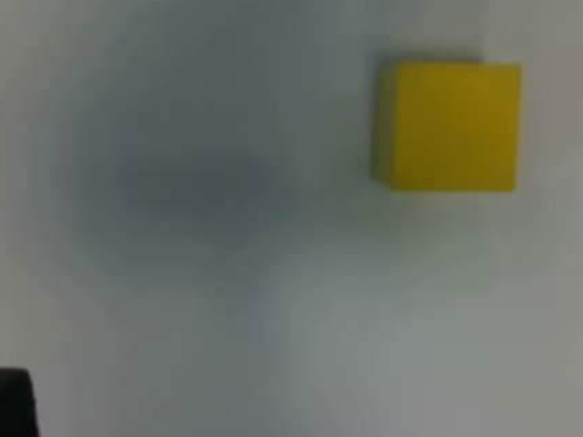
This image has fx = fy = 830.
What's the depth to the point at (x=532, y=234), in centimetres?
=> 23.1 centimetres
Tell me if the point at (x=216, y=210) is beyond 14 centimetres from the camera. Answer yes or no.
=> Yes
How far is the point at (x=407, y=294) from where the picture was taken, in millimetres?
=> 230 millimetres
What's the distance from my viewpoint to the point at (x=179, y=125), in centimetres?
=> 22.5 centimetres
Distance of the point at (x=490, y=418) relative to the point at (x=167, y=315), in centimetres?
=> 9.3 centimetres
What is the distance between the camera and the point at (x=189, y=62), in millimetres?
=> 225 millimetres
